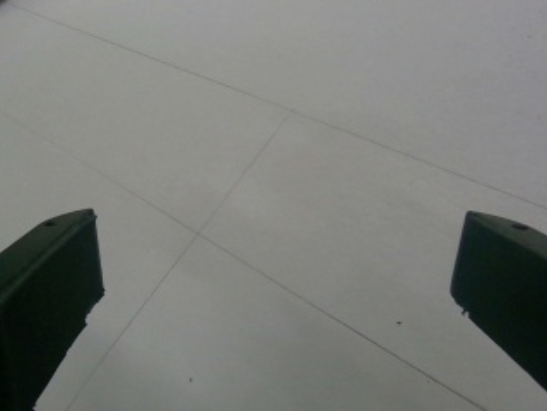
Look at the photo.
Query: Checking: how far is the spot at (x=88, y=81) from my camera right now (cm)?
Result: 26.3cm.
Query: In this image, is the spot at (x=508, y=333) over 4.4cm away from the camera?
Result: Yes.
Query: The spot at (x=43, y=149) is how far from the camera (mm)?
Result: 237mm.
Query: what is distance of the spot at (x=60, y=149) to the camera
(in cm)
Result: 23.5cm.
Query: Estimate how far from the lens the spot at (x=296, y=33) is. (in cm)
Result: 25.8cm.
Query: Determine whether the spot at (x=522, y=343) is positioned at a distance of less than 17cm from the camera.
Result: Yes.
